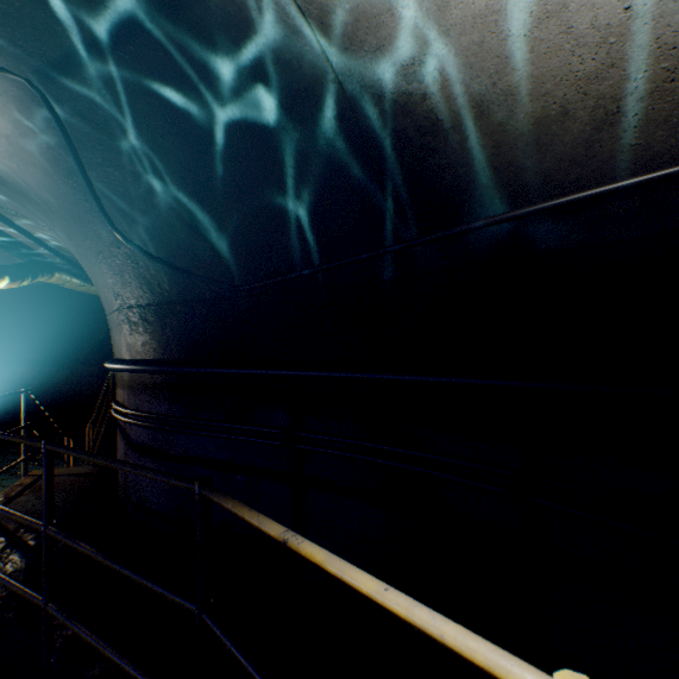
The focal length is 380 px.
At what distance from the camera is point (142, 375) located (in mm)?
3938

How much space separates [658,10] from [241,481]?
3.63 meters

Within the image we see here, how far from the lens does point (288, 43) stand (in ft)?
6.75

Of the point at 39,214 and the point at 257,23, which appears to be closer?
the point at 257,23

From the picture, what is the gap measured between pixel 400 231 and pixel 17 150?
3.45 m

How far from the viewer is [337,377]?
105 inches

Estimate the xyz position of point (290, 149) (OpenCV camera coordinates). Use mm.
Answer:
(-307, -1197, 2451)

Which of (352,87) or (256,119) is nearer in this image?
(352,87)

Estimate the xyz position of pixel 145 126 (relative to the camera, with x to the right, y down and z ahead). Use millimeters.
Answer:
(-1375, -1505, 2771)

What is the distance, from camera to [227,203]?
2914 millimetres

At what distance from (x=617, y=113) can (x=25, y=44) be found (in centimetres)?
336

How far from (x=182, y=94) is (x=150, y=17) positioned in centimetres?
39

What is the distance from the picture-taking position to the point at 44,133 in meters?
3.07

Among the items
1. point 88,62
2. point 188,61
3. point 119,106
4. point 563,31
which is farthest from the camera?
point 119,106

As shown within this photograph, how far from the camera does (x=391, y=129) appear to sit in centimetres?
208

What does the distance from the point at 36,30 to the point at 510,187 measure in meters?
2.95

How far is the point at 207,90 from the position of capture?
2412 millimetres

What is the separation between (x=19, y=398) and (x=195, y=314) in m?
11.5

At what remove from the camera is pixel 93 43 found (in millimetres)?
2391

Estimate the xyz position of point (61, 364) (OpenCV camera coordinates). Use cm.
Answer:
(-920, 85, 1267)

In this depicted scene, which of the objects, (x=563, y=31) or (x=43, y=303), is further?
(x=43, y=303)

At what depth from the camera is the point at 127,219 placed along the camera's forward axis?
134 inches

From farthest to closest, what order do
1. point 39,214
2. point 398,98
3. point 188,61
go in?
point 39,214 → point 188,61 → point 398,98
